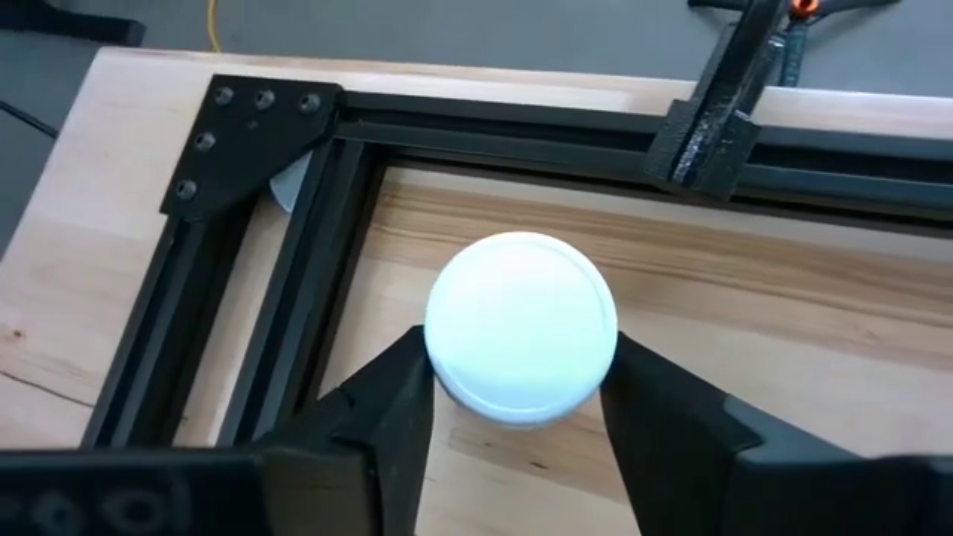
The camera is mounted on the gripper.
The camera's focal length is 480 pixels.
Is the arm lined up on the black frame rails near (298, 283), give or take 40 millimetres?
No
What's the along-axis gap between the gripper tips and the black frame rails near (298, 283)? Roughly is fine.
60 millimetres
